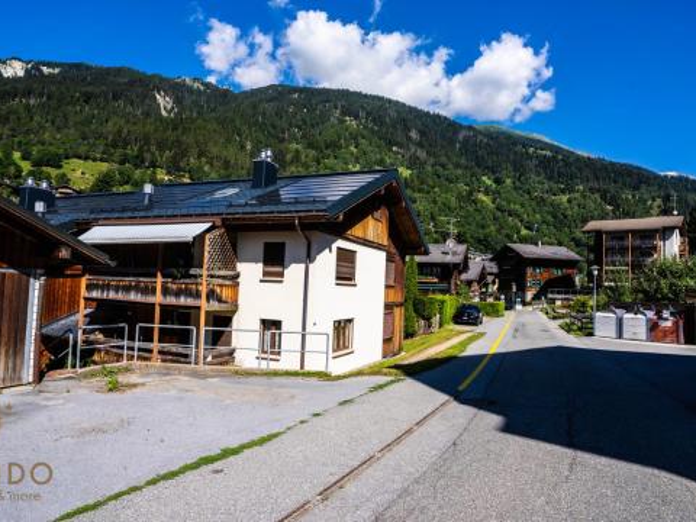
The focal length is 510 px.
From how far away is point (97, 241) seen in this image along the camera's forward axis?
57.3 feet

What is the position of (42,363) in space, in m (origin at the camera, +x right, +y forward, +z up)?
(-7.57, 12.96, -2.53)

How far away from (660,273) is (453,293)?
1039 inches

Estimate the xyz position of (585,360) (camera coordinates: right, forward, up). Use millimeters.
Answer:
(8725, 18744, -3649)

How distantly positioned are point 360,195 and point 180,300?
6820mm

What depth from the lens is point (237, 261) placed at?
1764cm

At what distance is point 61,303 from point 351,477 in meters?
16.0

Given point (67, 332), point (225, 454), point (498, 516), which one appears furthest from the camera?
point (67, 332)

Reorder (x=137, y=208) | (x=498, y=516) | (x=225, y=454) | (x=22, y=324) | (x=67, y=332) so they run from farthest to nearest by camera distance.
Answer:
(x=137, y=208)
(x=67, y=332)
(x=22, y=324)
(x=225, y=454)
(x=498, y=516)

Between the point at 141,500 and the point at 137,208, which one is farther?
the point at 137,208

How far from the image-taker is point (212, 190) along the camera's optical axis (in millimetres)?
22200

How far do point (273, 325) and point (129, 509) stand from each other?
1250 cm

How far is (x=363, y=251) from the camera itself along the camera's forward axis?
20585 mm

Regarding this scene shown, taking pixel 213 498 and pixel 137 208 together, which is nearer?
pixel 213 498

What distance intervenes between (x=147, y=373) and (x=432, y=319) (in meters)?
27.9

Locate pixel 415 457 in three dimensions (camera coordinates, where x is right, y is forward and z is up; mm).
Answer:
(858, 6518, -2493)

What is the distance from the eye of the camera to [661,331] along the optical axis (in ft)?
94.7

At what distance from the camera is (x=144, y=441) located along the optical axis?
7081mm

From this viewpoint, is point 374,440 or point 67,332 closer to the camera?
point 374,440

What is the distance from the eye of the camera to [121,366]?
13.6 m

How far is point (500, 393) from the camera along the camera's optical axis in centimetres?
1117

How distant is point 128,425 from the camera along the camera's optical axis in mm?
7872

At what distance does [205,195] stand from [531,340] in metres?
19.0
